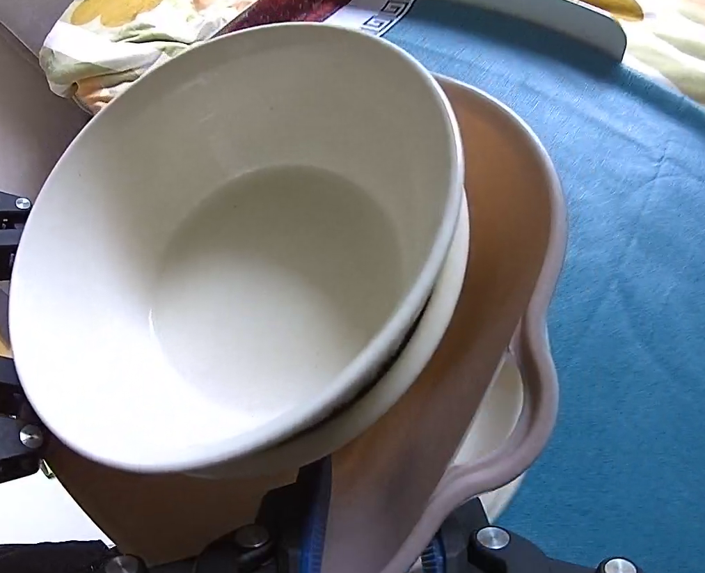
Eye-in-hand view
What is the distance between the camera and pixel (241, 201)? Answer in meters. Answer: 0.147
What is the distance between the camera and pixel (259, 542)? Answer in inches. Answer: 2.8
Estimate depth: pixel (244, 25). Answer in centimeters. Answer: 30.2
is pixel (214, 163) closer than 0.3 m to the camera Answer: Yep
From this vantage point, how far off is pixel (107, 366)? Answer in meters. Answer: 0.105
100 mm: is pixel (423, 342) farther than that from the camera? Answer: Nope
